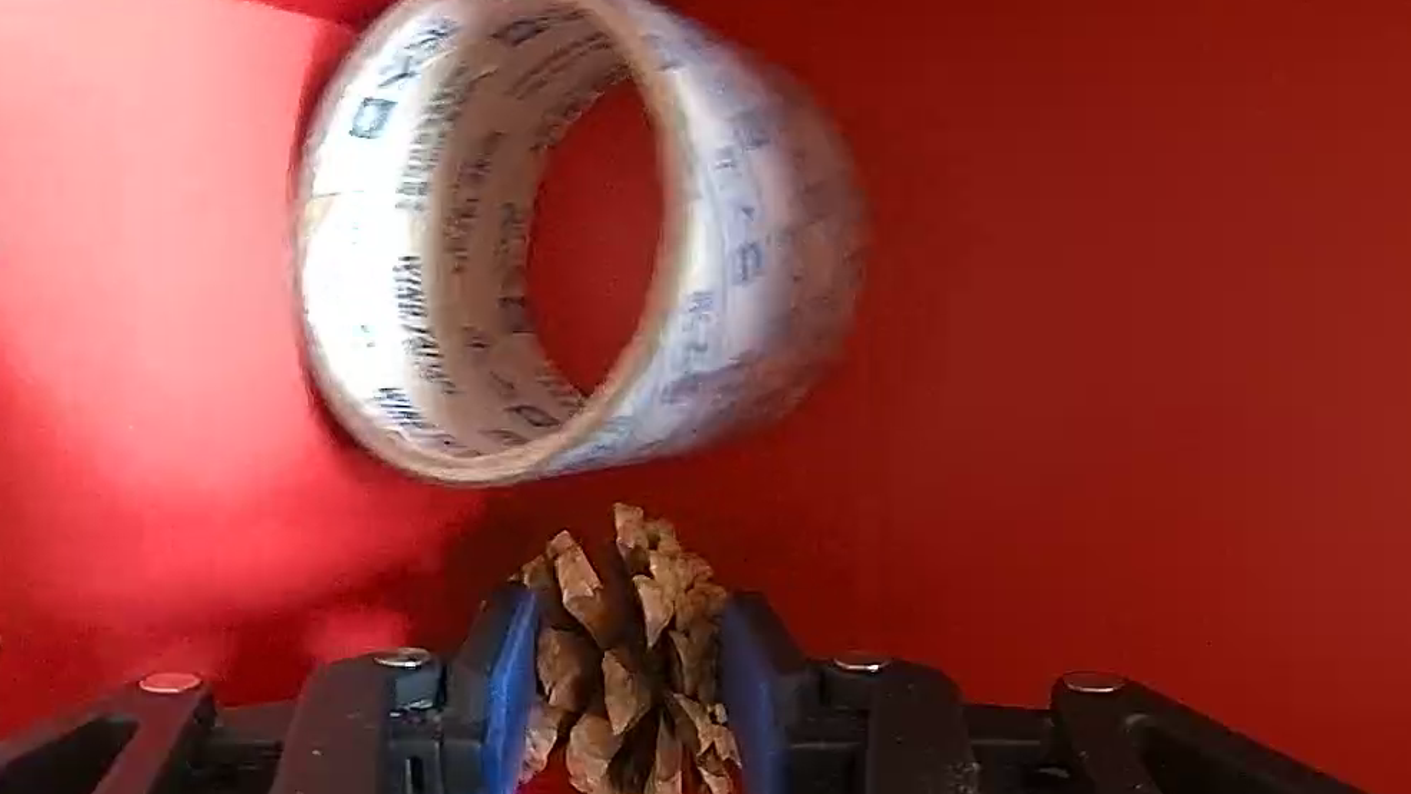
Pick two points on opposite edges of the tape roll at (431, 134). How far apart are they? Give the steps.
True size ≈ 10.6 cm
Edges: (297, 257), (848, 159)
Size in the image = √((848 - 297)² + (257 - 159)²) = 560 px
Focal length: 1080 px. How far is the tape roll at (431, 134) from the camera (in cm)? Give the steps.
Distance from the camera = focal length × true size / size in the image = 1080 × 10.6 / 560 = 20.4 cm
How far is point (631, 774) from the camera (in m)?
0.143
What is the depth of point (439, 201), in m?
0.215
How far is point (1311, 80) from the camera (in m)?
0.144
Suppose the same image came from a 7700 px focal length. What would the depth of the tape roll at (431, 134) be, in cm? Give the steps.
Distance from the camera = focal length × true size / size in the image = 7700 × 10.6 / 560 = 145.8 cm
